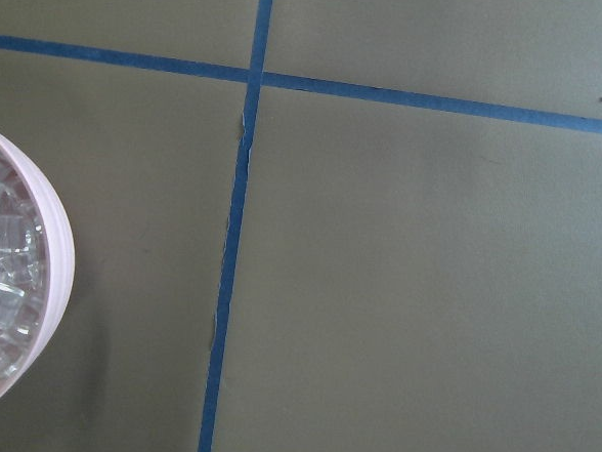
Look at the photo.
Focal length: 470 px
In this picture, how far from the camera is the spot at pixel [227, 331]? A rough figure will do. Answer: 36 centimeters
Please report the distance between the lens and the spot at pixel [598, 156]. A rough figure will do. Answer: 35 centimeters
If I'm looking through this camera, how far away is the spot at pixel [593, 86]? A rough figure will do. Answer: 35 centimeters
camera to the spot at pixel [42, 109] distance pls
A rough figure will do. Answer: 35 centimeters
